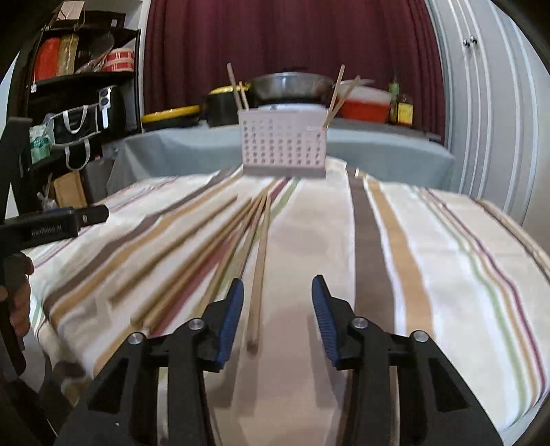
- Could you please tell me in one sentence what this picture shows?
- A black gripper reaches over a table with a striped cover, where several long wooden sticks lie in front of a white container.
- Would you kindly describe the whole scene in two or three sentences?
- Several wooden sticks lie on a striped surface, with a white container holding more sticks behind them. Black gripper fingers reach in from the bottom, and part of a hand and a black device show at the left edge. In the background there are pots and bottles on a grey-covered surface, dark red curtains and a black shelf.
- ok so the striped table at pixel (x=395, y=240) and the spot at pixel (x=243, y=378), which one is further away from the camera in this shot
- the striped table at pixel (x=395, y=240)
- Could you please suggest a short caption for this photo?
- Gripper above wooden sticks on a striped table
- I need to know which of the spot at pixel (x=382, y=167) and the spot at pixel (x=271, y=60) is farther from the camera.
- the spot at pixel (x=271, y=60)
